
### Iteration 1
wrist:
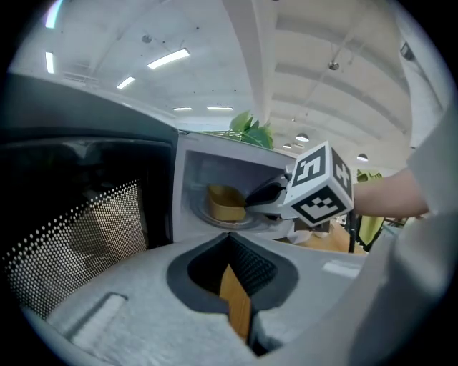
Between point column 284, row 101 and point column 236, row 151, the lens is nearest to point column 236, row 151.

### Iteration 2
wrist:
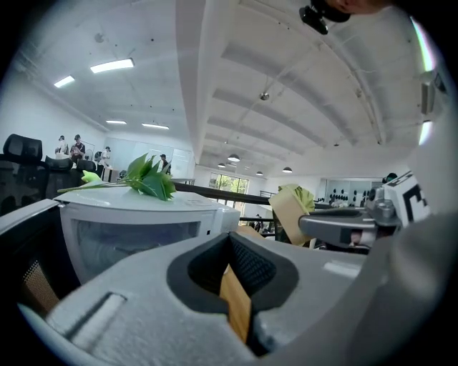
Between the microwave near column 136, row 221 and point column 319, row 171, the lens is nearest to the microwave near column 136, row 221.
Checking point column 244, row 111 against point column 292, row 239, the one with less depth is point column 292, row 239.
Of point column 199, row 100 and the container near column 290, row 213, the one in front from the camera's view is the container near column 290, row 213.
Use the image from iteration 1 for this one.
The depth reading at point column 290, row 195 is 0.123 m.
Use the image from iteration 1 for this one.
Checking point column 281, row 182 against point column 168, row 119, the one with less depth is point column 281, row 182.
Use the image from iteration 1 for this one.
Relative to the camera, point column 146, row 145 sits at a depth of 0.084 m.
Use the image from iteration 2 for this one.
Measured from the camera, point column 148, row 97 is 2.740 m away.
